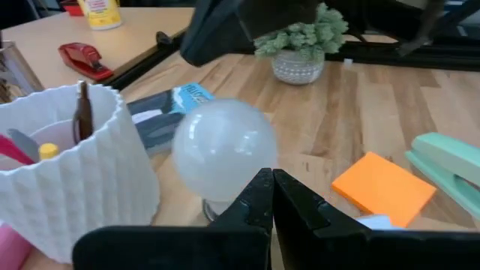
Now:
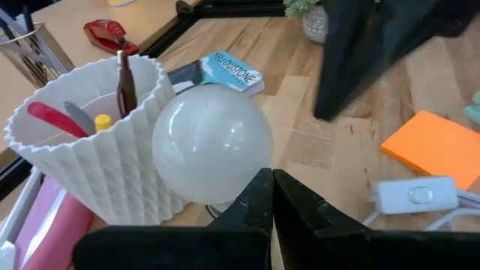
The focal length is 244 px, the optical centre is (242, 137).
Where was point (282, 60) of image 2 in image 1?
[250, 96]
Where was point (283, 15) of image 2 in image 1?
[254, 55]
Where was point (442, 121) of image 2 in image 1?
[387, 162]
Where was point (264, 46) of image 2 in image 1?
[235, 82]
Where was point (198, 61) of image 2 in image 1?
[170, 90]
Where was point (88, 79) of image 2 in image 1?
[47, 104]
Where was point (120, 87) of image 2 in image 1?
[76, 115]
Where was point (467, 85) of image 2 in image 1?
[409, 131]
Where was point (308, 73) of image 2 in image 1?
[274, 110]
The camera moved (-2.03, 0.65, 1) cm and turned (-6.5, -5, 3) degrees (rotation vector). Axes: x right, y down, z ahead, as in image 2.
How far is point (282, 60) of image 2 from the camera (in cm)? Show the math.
Match in image 1: (250, 96)
Lens distortion: small
Without the rotation = (250, 96) rotated by (6.5, 5, -3) degrees = (269, 66)
Shift in x = 269 - 282 = -13 px
Pixels from centre = 269 - 242 = 27 px
Depth = (focal length * move right - pixels from centre * move ahead) / shift = (244 * (-2.03) - 27 * 1) / (-13) = (-495.32 - 27) / (-13) = -522.32 / (-13) = 40.2 cm
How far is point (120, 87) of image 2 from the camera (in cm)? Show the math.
Match in image 1: (76, 115)
Lens distortion: small
Without the rotation = (76, 115) rotated by (6.5, 5, -3) degrees = (102, 97)
Shift in x = 102 - 120 = -18 px
Pixels from centre = 102 - 242 = -140 px
Depth = (focal length * move right - pixels from centre * move ahead) / shift = (244 * (-2.03) - (-140) * 1) / (-18) = (-495.32 - (-140)) / (-18) = -355.32 / (-18) = 19.7 cm
